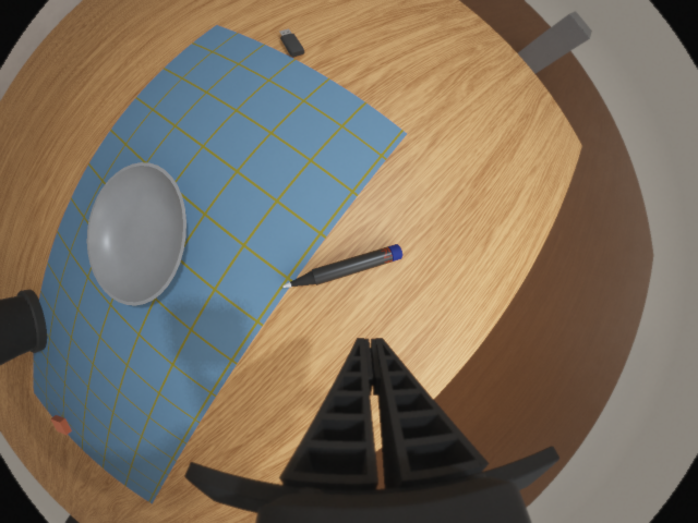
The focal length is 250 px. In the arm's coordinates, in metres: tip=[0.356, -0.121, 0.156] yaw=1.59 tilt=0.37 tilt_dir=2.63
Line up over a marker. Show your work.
Marker: pixel (348, 266)
Where the gripper would land: (337, 305)
Gap right in the picture ≈ 0.007 m
Gap up in the picture ≈ 0.035 m
Picture right, in the arm's axes = (cos(yaw), sin(yaw)) = (cos(1.59), sin(1.59)) = (-0.019, 1.000)
Picture up, in the arm's axes = (-sin(yaw), cos(yaw)) = (-1.000, -0.019)
Move = gap right · picture right + gap up · picture up = 0.007 · (-0.019, 1.000) + 0.035 · (-1.000, -0.019) = (-0.035, 0.006) m
New position = tip + move = (0.356, -0.121) + (-0.035, 0.006) = (0.321, -0.115) m
Distance to move = √((-0.035)² + 0.006²) = 0.036 m
Lined up before the move (within 0.02 m)? 0.036 ≥ 0.02, so no
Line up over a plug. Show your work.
Plug: pixel (291, 43)
Where the gripper would land: (337, 305)
Gap right in the picture ≈ -0.059 m
Gap up in the picture ≈ 0.275 m
Picture right, in the arm's axes = (cos(yaw), sin(yaw)) = (cos(1.59), sin(1.59)) = (-0.019, 1.000)
Picture up, in the arm's axes = (-sin(yaw), cos(yaw)) = (-1.000, -0.019)
Move = gap right · picture right + gap up · picture up = -0.059 · (-0.019, 1.000) + 0.275 · (-1.000, -0.019) = (-0.274, -0.064) m
New position = tip + move = (0.356, -0.121) + (-0.274, -0.064) = (0.082, -0.185) m
Distance to move = √((-0.274)² + (-0.064)²) = 0.281 m
Lined up before the move (within 0.02 m)? 0.281 ≥ 0.02, so no
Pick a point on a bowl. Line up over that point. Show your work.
Bowl: pixel (136, 233)
Where the gripper would land: (337, 305)
Gap right in the picture ≈ -0.196 m
Gap up in the picture ≈ 0.063 m
Picture right, in the arm's axes = (cos(yaw), sin(yaw)) = (cos(1.59), sin(1.59)) = (-0.019, 1.000)
Picture up, in the arm's axes = (-sin(yaw), cos(yaw)) = (-1.000, -0.019)
Move = gap right · picture right + gap up · picture up = -0.196 · (-0.019, 1.000) + 0.063 · (-1.000, -0.019) = (-0.059, -0.197) m
New position = tip + move = (0.356, -0.121) + (-0.059, -0.197) = (0.297, -0.318) m
Distance to move = √((-0.059)² + (-0.197)²) = 0.206 m
Lined up before the move (within 0.02 m)? 0.206 ≥ 0.02, so no
